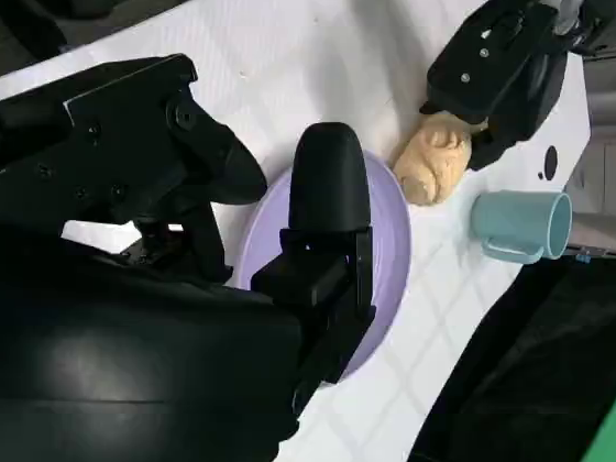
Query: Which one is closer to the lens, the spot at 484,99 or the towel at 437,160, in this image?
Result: the spot at 484,99
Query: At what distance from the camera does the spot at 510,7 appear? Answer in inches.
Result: approx. 11.3 in
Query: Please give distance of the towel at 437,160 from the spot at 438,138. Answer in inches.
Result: approx. 0.8 in
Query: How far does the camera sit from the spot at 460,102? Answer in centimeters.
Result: approx. 28.3 cm
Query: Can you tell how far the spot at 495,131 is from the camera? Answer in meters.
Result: approx. 0.372 m
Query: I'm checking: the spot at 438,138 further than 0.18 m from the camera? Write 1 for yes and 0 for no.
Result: 1
